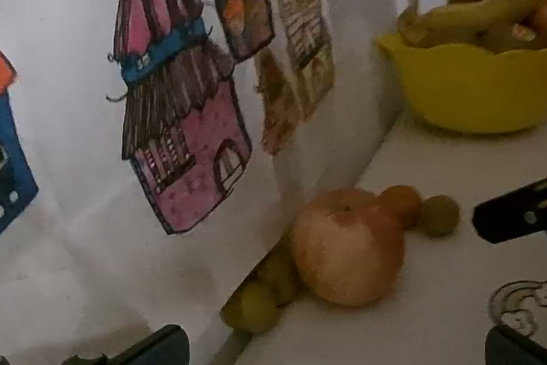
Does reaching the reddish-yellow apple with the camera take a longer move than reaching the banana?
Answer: No.
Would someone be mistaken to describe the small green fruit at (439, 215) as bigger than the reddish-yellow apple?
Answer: Yes.
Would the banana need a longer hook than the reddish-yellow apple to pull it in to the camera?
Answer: Yes.
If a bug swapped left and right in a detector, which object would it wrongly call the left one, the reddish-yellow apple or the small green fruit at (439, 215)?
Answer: The small green fruit.
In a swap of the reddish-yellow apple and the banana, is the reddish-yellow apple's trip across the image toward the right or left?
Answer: Right.
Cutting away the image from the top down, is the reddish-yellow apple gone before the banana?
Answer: No.
